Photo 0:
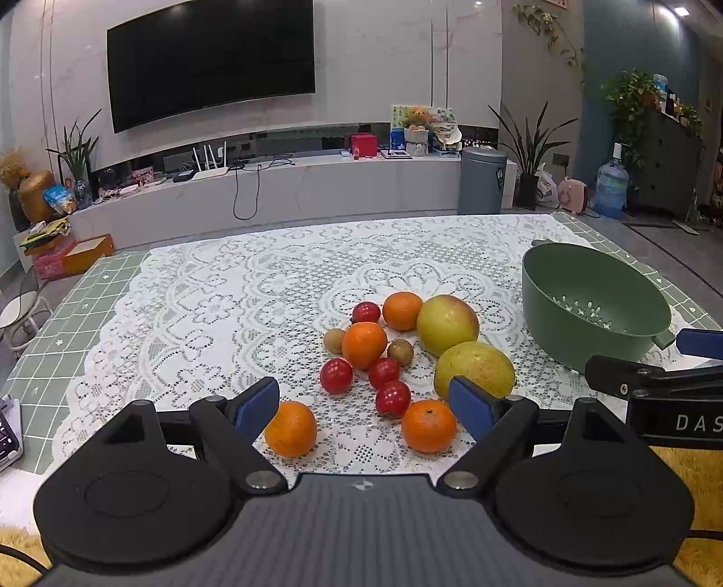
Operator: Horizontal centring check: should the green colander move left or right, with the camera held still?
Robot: left
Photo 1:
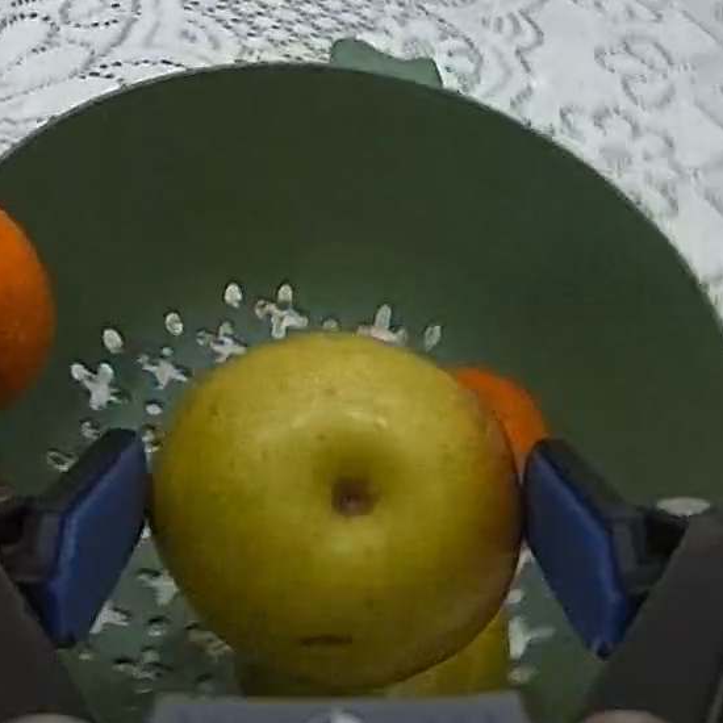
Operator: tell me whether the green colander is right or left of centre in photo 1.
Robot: left
